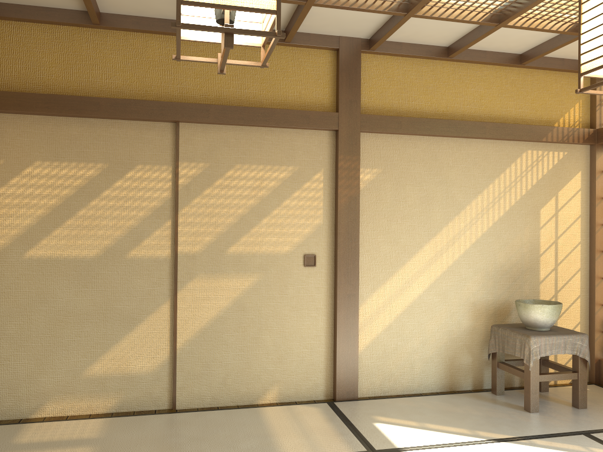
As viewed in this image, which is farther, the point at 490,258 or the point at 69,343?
the point at 490,258

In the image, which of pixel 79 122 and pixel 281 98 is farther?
pixel 281 98

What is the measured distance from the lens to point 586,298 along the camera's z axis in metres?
4.91

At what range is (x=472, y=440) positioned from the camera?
3.48 meters

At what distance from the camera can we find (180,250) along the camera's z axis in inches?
160

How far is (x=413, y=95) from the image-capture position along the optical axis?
4514 millimetres

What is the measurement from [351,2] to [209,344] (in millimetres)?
2722

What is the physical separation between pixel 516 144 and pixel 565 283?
4.51ft

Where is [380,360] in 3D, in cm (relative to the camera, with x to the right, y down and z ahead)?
(67, 114, 443)

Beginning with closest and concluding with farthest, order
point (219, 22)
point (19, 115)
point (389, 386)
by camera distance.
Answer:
point (219, 22)
point (19, 115)
point (389, 386)

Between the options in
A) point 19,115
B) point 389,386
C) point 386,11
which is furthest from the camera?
point 389,386

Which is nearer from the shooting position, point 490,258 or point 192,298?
point 192,298

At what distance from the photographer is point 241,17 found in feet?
4.34

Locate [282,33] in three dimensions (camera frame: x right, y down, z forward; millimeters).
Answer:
(-40, -415, 1128)

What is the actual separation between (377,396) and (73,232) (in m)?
2.78

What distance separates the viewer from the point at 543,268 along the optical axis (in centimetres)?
480

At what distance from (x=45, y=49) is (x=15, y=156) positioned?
819mm

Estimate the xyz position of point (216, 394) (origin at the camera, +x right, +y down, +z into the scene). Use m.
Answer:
(-0.67, 1.33, 4.12)

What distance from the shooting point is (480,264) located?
183 inches

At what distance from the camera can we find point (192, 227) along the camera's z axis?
408 centimetres

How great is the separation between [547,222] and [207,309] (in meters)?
3.17

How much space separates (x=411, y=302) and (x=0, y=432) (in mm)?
3219

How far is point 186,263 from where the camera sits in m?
4.07
